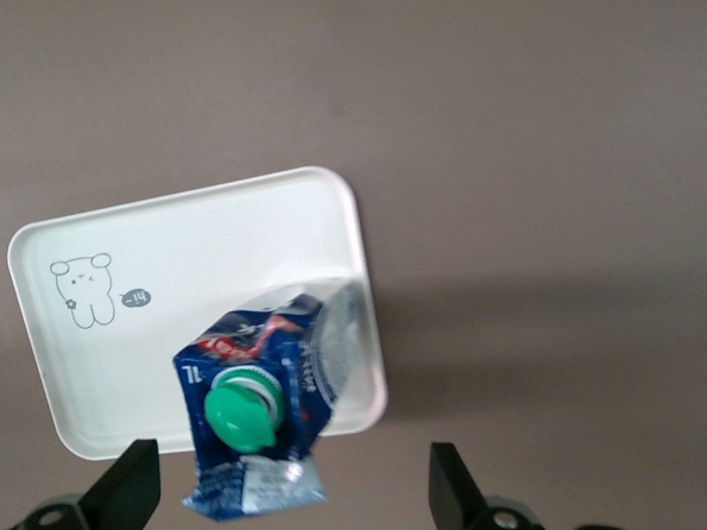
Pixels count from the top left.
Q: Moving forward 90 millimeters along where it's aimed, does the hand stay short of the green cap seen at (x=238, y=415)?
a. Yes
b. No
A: b.
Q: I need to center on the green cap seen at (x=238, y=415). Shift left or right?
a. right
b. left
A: b.
